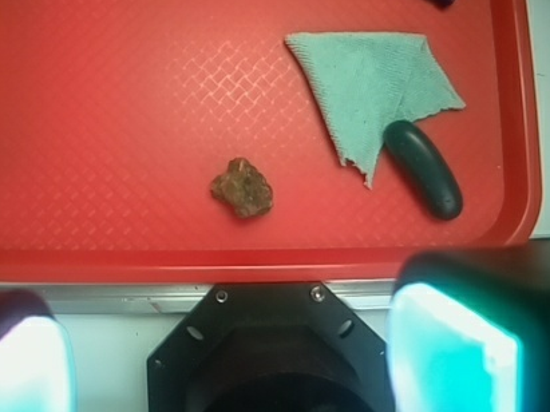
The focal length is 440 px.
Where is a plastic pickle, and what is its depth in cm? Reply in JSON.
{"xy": [426, 169], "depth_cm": 27.5}
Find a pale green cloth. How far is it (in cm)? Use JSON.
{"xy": [371, 88], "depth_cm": 28.8}
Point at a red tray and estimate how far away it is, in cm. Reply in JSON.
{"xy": [94, 256], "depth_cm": 28.4}
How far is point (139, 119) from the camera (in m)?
0.29
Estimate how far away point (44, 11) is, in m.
0.30
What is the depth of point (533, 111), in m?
0.28
